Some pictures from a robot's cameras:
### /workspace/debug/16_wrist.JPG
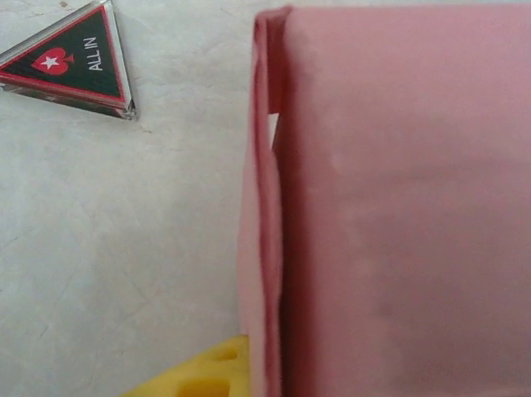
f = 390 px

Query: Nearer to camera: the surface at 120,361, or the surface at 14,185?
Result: surface at 120,361
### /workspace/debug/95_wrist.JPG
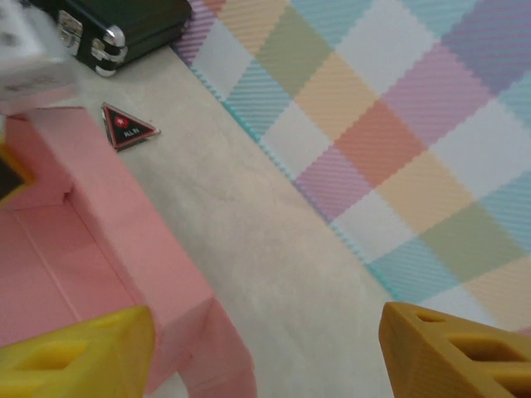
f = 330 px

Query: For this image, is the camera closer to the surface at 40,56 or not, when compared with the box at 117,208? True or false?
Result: True.
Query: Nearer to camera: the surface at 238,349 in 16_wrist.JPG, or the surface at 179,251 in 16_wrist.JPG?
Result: surface at 238,349 in 16_wrist.JPG
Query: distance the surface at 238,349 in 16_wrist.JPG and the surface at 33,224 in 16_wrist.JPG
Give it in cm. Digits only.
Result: 10.5
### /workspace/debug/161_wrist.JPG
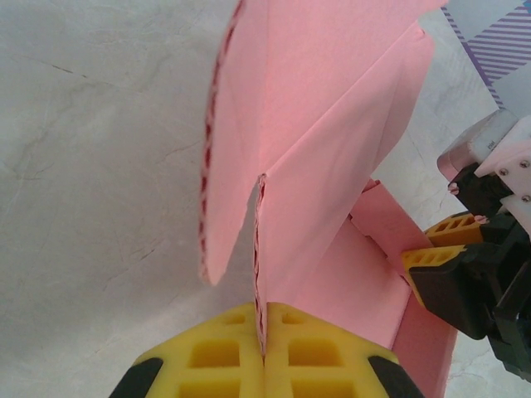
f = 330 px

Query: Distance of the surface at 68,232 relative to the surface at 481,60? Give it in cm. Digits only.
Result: 70.1
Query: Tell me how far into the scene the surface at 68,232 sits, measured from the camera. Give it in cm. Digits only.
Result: 15.8
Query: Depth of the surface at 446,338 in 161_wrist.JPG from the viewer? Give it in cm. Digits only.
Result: 22.1
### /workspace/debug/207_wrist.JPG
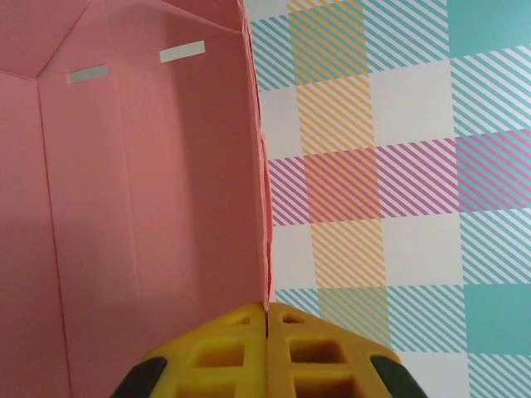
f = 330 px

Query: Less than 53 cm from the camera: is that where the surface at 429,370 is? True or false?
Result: True.
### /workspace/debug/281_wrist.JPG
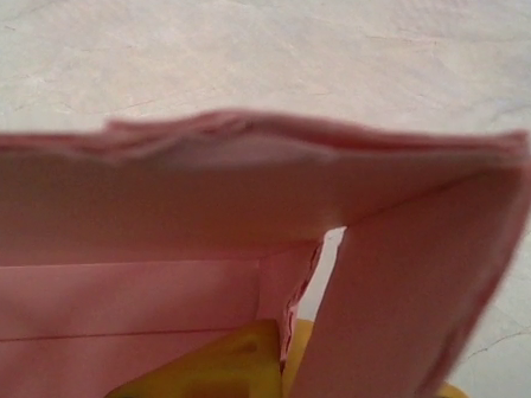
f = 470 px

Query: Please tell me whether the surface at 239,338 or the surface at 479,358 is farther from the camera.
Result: surface at 479,358
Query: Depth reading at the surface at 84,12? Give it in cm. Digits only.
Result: 34.0
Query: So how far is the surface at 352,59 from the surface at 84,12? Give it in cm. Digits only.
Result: 20.1
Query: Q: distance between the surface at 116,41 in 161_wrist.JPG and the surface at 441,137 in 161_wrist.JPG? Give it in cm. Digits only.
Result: 36.0
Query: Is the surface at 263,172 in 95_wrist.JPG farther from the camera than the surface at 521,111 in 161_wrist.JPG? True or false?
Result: False.
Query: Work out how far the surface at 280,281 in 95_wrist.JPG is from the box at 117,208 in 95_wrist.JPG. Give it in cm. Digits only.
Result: 23.7
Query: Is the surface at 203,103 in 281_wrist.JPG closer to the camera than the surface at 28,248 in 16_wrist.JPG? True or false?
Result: False.
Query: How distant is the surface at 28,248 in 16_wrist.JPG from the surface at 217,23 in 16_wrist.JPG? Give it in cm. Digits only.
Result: 13.4
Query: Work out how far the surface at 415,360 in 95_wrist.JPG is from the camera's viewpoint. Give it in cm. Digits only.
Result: 7.4
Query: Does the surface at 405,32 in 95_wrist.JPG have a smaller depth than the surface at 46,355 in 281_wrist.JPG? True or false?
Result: False.
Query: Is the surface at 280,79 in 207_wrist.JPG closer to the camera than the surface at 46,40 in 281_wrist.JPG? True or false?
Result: False.
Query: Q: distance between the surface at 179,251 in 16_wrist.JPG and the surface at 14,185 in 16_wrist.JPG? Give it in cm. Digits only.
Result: 7.1
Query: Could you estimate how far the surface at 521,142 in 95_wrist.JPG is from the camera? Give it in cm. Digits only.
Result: 34.9
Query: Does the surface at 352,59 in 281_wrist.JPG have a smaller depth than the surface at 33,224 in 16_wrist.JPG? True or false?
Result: False.
